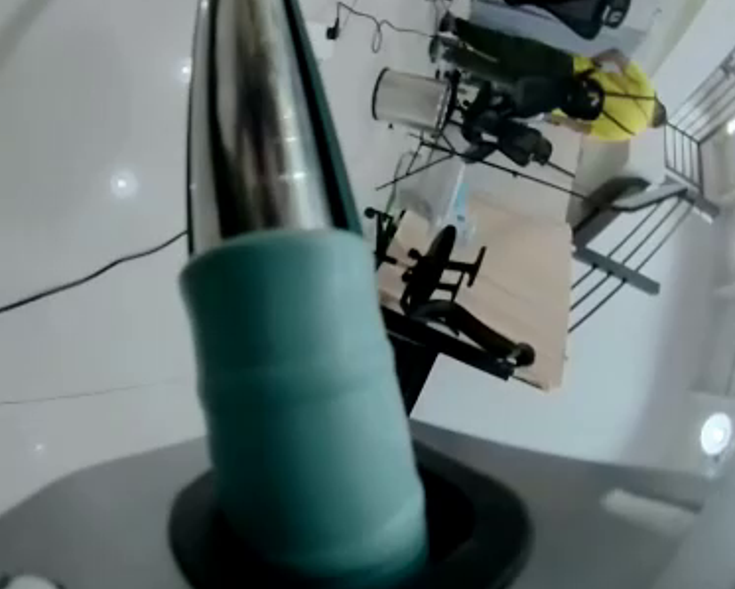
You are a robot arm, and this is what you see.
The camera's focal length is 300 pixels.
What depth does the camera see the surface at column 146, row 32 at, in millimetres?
263
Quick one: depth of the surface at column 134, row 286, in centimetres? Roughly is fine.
43
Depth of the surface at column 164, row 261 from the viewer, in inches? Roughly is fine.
18
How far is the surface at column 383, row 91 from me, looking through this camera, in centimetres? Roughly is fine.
103
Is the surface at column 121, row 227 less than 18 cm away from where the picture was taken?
no
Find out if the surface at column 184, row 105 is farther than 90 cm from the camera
no
